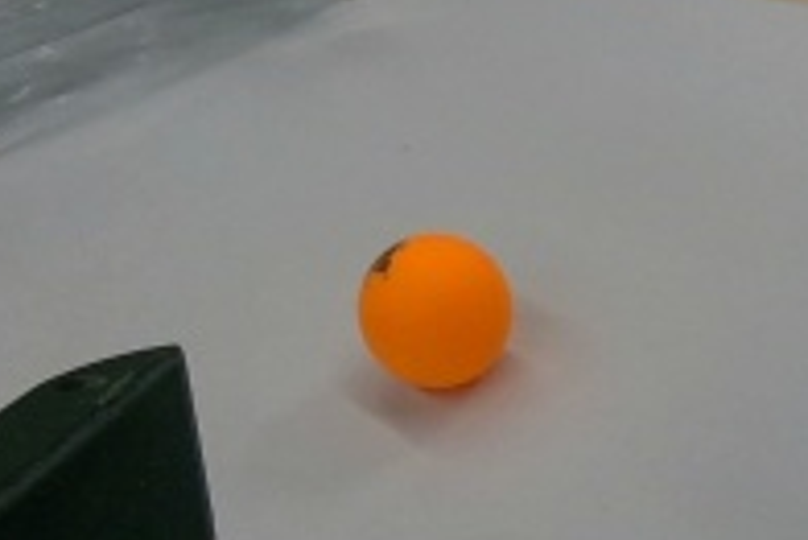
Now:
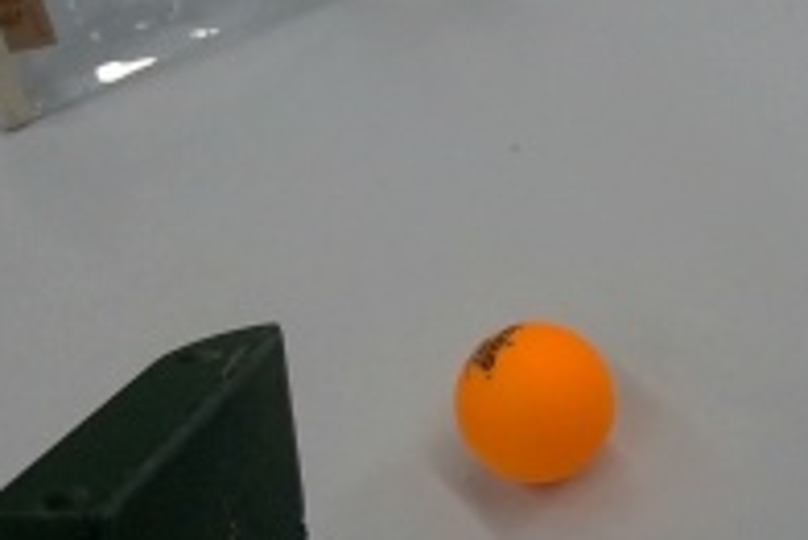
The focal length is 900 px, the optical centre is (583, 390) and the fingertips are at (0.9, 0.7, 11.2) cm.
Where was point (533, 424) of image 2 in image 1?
[432, 315]
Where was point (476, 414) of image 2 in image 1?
[374, 312]
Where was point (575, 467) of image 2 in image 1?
[480, 369]
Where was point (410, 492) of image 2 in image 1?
[324, 417]
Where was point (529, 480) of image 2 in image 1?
[437, 385]
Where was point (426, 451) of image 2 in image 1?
[339, 382]
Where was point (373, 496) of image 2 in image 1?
[288, 427]
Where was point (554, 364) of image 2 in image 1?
[448, 264]
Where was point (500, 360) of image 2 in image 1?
[396, 261]
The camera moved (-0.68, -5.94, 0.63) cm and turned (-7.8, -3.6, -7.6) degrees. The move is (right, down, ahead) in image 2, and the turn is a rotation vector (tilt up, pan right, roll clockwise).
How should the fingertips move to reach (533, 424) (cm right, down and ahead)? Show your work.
Match in image 1: (432, 315)
Lens distortion: small
Corrected for the turn = (432, 315) rotated by (7.8, 3.6, 7.6) degrees = (506, 175)
Shift in y = 175 − 424 = -249 px
Pixels from centre = 175 − 390 = -215 px
Depth = (focal length × move down − pixels from centre × move ahead) / shift = (900 × (-5.94) − (-215) × 0.63) / (-249) = (-5346 − (-135.45)) / (-249) = -5210.55 / (-249) = 20.9 cm
Right of the camera = (x − centre x) × depth / focal length = (533 − 583) × 20.9 / 900 = -1.2 cm
Down from the camera = (y − centre y) × depth / focal length = (424 − 390) × 20.9 / 900 = 0.8 cm
Offset = (right, down, depth) − fingertips = (-1.2, 0.8, 20.9) − (0.9, 0.7, 11.2) = (-2.1, 0.1, 9.7) cm
Between the fingers? no
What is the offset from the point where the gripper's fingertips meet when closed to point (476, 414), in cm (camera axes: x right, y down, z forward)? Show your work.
Match in image 1: (374, 312)
Lens distortion: small
Corrected for the turn = (374, 312) rotated by (7.8, 3.6, 7.6) degrees = (449, 165)
Shift in y = 165 − 414 = -249 px
Pixels from centre = 165 − 390 = -225 px
Depth = (focal length × move down − pixels from centre × move ahead) / shift = (900 × (-5.94) − (-225) × 0.63) / (-249) = (-5346 − (-141.75)) / (-249) = -5204.25 / (-249) = 20.9 cm
Right of the camera = (x − centre x) × depth / focal length = (476 − 583) × 20.9 / 900 = -2.5 cm
Down from the camera = (y − centre y) × depth / focal length = (414 − 390) × 20.9 / 900 = 0.6 cm
Offset = (right, down, depth) − fingertips = (-2.5, 0.6, 20.9) − (0.9, 0.7, 11.2) = (-3.4, -0.1, 9.7) cm
Between the fingers? no
